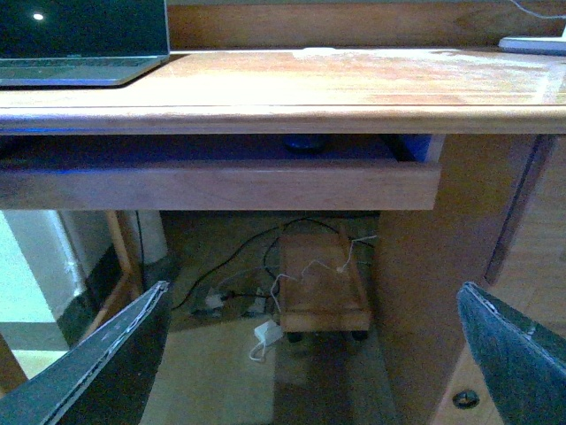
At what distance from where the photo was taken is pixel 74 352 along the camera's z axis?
71mm

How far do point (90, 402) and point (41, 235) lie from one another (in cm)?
98.8

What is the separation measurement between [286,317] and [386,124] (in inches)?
33.20

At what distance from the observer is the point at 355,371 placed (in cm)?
101.3

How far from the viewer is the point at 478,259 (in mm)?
477

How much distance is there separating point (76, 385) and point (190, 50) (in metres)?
0.748

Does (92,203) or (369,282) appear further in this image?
(369,282)

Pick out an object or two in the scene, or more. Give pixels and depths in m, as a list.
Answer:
- pull-out tray (222, 181): 0.350 m
- desktop (354, 84): 0.407 m

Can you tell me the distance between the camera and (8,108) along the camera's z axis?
334mm

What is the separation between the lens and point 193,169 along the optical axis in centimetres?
34.5

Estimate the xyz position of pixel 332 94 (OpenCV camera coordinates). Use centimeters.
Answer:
(5.1, -12.8, 36.8)

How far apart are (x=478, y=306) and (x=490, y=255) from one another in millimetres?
418

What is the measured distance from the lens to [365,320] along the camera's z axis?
1078 mm

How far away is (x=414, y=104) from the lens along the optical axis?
0.329 m

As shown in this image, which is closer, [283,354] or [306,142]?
[306,142]

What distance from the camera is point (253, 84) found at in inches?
16.31

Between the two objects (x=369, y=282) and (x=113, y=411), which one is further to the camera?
(x=369, y=282)

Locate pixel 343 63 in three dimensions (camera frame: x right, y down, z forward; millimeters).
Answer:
(92, -235, 536)
